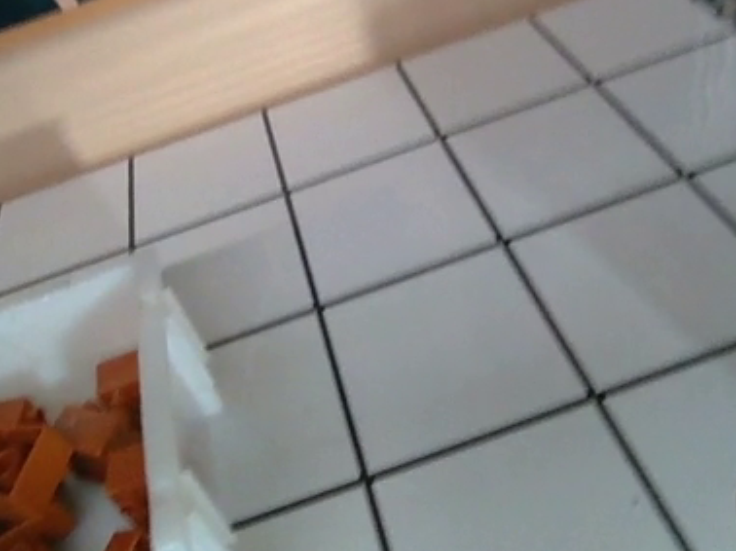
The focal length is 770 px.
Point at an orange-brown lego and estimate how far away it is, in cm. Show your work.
Location: (98, 429)
Edge pixels: (75, 447), (130, 422)
Span in the image = √((130 - 75)² + (447 - 422)²) = 60 px
Actual span ≈ 2.4 cm
Distance = focal length × actual span / span in the image = 770 × 2.4 / 60 = 30.8 cm
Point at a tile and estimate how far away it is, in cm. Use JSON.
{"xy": [526, 536], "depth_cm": 28.0}
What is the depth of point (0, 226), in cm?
52.1
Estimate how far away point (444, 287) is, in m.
0.380
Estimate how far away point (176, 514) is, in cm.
23.5
